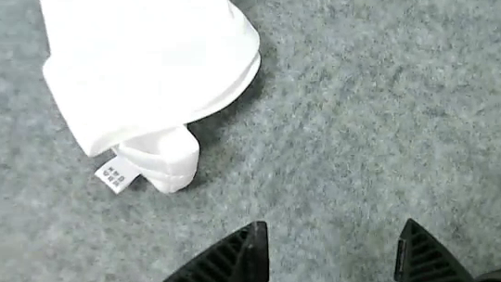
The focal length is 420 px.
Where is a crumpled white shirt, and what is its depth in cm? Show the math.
Pixel: (138, 40)
Opposite edges: (43, 70), (258, 70)
Size in the image = 258 − 43 = 215 px
Real size ≈ 9.0 cm
Distance from the camera = focal length × real size / size in the image = 420 × 9.0 / 215 = 17.6 cm
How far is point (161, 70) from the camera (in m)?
0.18
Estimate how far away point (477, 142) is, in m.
0.20
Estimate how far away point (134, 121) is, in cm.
17.0
